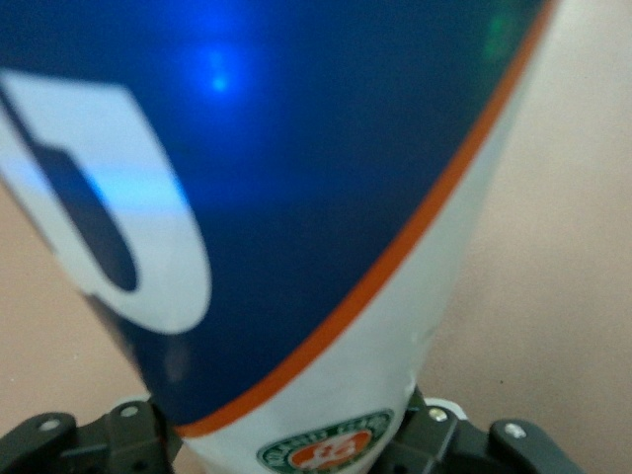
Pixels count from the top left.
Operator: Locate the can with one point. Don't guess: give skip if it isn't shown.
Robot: 297,197
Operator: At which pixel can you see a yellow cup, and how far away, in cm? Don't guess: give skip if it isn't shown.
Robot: skip
